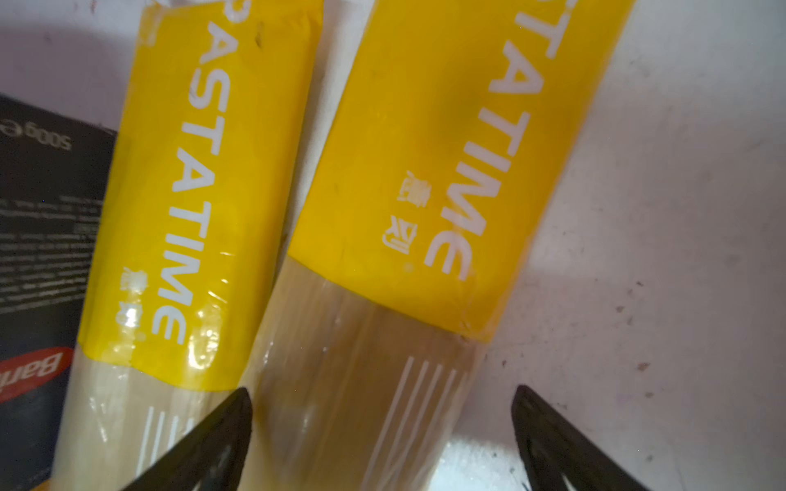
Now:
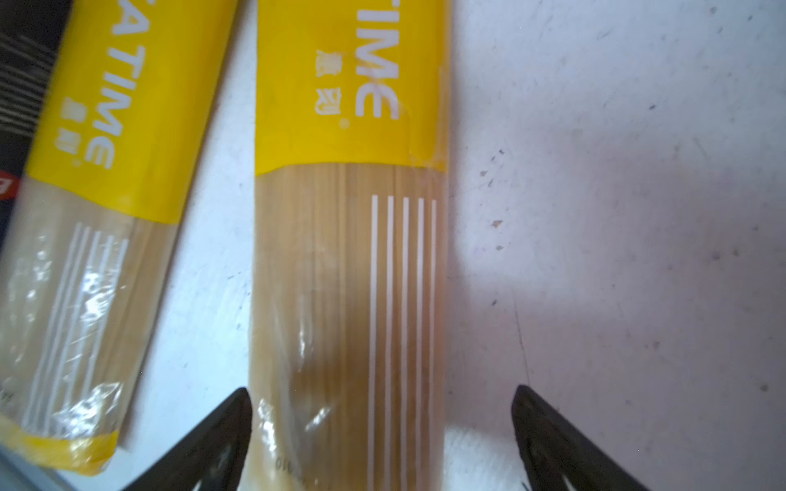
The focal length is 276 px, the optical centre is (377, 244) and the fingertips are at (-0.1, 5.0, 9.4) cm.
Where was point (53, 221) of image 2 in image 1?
[117, 405]
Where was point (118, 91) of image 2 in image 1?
[183, 253]
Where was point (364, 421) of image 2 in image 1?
out of view
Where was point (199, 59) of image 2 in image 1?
[269, 203]
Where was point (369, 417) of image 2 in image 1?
out of view
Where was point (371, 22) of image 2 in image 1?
[477, 160]
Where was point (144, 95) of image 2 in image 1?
[214, 255]
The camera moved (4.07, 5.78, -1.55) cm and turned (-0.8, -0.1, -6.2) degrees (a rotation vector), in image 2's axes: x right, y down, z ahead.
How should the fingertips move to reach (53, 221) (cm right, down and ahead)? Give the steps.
In image 1: (117, 405)
Lens distortion: small
Corrected for the turn = (117, 405) rotated by (0.8, 0.1, 6.2) degrees = (104, 371)
Disparity in y = 371 − 221 = 150 px
Pixels from centre = 371 − 244 = 127 px
Depth = (focal length × move down − pixels from centre × move ahead) / disparity = (276 × 5.78 − 127 × (-1.55)) / 150 = (1595.28 − (-196.85)) / 150 = 1792.13 / 150 = 11.9 cm
Right of the camera = (x − centre x) × depth / focal length = (53 − 377) × 11.9 / 276 = -14.0 cm
Down from the camera = (y − centre y) × depth / focal length = (221 − 244) × 11.9 / 276 = -1.0 cm
Offset = (right, down, depth) − fingertips = (-14.0, -1.0, 11.9) − (-0.1, 5.0, 9.4) = (-13.9, -6.0, 2.5) cm
Between the fingers? no
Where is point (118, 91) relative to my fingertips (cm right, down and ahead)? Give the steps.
In image 1: (183, 253)
Lens distortion: small
Corrected for the turn = (183, 253) rotated by (0.8, 0.1, 6.2) degrees = (184, 228)
Disparity in y = 228 − 91 = 137 px
Pixels from centre = 228 − 244 = -16 px
Depth = (focal length × move down − pixels from centre × move ahead) / disparity = (276 × 5.78 − (-16) × (-1.55)) / 137 = (1595.28 − 24.8) / 137 = 1570.48 / 137 = 11.5 cm
Right of the camera ≈ -10.8 cm
Down from the camera ≈ -6.0 cm
Offset = (right, down, depth) − fingertips = (-10.8, -6.0, 11.5) − (-0.1, 5.0, 9.4) = (-10.7, -11.0, 2.1) cm
Between the fingers? no
